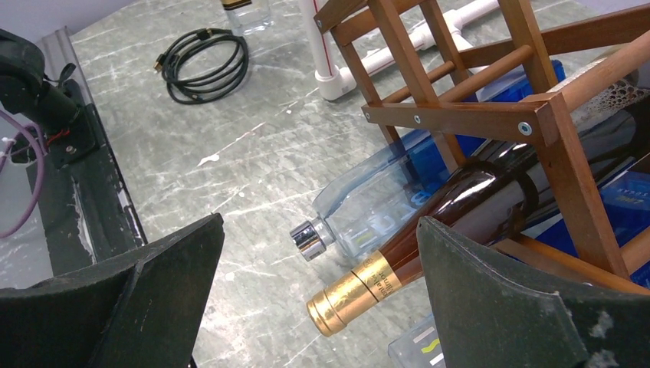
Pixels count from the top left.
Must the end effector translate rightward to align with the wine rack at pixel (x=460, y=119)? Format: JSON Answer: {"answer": true}
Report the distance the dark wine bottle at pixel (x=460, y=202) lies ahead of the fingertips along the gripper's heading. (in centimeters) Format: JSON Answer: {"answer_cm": 5.1}
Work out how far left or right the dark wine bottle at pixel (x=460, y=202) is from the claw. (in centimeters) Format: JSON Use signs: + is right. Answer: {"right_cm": 9.2}
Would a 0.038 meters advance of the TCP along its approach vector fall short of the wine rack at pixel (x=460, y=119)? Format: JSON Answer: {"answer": true}
